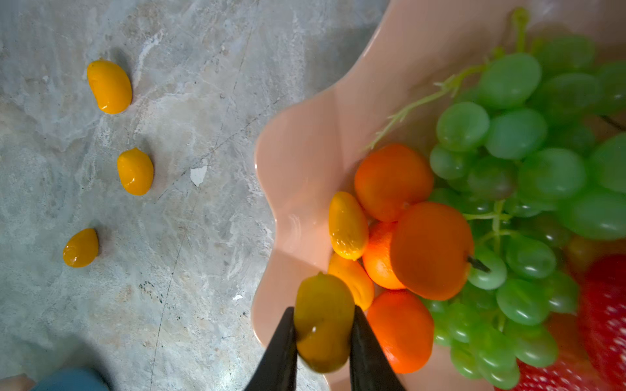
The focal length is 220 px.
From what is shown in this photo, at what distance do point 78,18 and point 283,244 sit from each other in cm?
27.0

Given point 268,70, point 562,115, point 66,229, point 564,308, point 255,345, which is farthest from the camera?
point 66,229

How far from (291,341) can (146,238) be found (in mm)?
221

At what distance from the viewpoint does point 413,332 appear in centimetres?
12.6

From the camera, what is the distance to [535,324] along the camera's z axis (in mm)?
102

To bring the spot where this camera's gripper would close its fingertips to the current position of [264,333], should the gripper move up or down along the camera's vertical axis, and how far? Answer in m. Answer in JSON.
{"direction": "down", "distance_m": 0.023}

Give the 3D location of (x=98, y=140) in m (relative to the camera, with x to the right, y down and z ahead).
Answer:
(-0.217, -0.048, 0.216)

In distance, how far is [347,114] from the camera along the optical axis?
117 mm

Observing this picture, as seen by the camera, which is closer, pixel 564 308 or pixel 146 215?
pixel 564 308

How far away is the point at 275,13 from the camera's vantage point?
15.8 cm

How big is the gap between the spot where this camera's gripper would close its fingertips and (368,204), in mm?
60

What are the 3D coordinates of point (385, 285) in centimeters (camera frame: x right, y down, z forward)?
(4.1, 5.3, 13.5)

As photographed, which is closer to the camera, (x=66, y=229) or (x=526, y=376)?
(x=526, y=376)

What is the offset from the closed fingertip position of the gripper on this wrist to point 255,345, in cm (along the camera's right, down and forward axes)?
(-6.1, 8.7, 11.8)

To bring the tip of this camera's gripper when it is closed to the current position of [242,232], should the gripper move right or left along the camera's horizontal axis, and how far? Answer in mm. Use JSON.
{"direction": "left", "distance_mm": 68}

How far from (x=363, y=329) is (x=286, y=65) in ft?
0.533

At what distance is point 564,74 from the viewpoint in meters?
0.082

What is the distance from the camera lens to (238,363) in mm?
223

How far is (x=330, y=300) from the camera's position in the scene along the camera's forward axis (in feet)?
0.260

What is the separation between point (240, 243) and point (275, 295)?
8.4 centimetres

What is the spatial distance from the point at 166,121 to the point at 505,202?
0.829ft

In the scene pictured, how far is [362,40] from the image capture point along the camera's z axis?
0.488ft

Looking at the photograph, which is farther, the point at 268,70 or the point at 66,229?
the point at 66,229

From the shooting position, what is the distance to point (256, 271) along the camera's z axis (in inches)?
7.85

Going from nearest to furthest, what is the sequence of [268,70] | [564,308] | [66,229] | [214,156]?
[564,308]
[268,70]
[214,156]
[66,229]

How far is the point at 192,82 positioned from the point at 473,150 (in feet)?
0.671

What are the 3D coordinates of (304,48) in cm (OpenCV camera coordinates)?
(-1.0, -9.7, 15.8)
